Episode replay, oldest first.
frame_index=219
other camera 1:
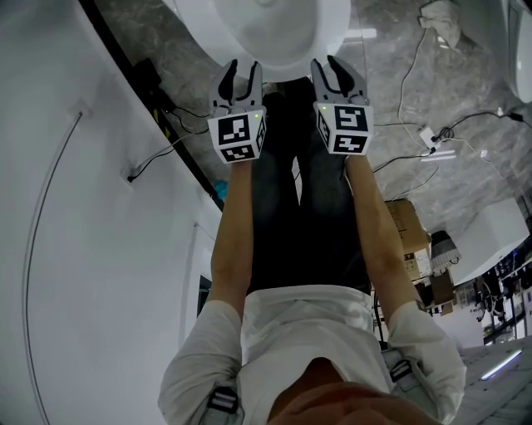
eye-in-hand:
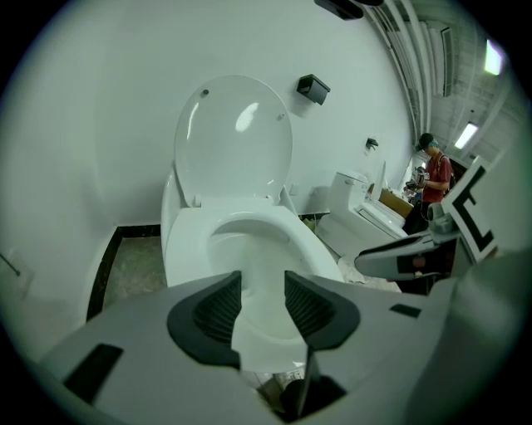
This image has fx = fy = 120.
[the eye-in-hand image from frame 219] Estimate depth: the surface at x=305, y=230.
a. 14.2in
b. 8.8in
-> a
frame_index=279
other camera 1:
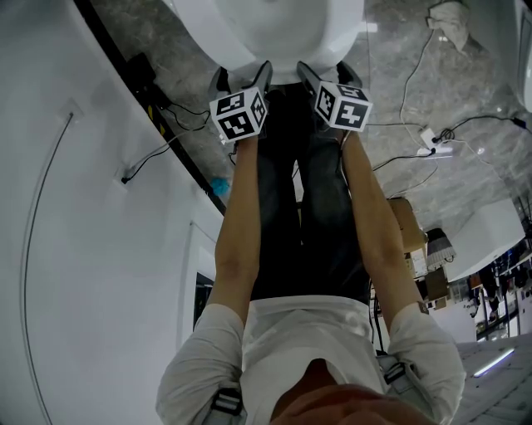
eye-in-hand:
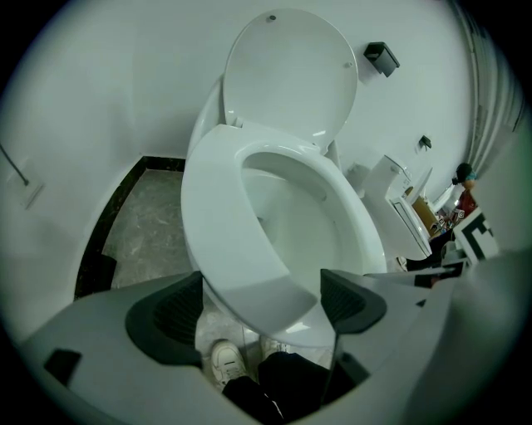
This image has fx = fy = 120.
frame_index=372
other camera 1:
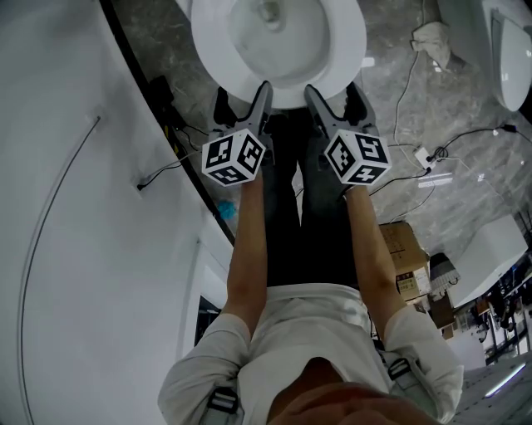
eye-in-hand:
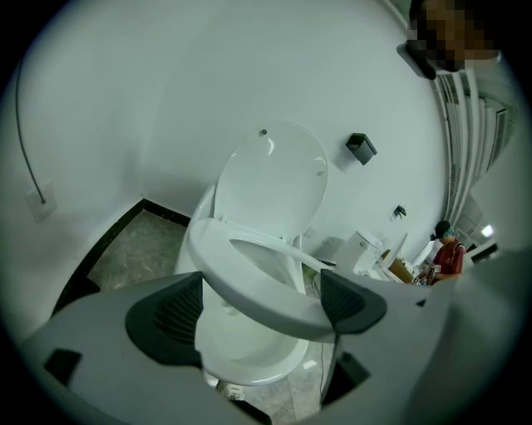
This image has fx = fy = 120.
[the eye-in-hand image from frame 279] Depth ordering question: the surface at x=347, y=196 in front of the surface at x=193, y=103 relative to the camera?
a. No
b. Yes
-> b
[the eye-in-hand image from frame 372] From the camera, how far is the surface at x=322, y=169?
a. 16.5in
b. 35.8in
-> a
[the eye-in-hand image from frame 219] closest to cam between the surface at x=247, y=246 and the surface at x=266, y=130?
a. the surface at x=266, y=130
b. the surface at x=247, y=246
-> a
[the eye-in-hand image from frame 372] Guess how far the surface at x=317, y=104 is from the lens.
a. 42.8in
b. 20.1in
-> b
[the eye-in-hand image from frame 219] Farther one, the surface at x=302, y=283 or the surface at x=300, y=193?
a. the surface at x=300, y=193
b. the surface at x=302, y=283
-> a
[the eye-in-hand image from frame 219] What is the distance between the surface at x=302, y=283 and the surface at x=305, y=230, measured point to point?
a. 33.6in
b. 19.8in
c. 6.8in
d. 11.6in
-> d
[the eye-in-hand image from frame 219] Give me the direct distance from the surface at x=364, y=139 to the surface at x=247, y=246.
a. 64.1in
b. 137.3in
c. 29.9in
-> a
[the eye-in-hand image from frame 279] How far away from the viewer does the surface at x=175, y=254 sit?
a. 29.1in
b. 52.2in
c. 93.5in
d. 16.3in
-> d
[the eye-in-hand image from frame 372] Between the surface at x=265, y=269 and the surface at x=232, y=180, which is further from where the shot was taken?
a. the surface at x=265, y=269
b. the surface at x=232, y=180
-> a
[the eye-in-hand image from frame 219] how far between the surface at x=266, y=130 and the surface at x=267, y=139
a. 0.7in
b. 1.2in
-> b
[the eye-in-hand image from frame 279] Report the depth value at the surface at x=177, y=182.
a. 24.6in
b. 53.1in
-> a
